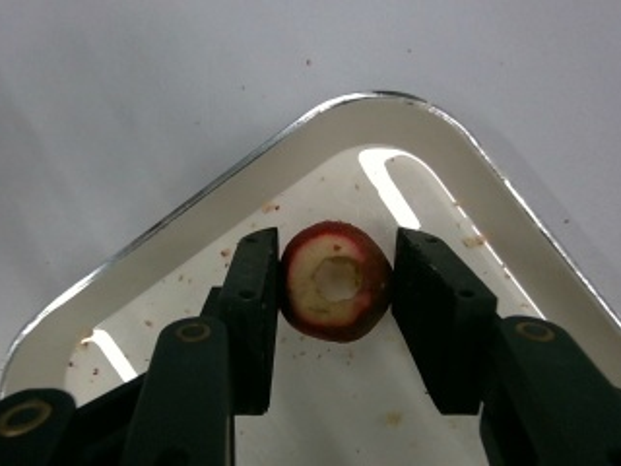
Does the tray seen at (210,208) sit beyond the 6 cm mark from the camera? Yep
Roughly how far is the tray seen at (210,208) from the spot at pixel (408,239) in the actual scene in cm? 5.5 cm or so.
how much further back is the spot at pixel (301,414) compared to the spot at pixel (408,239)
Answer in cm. Roughly 2.7 cm.
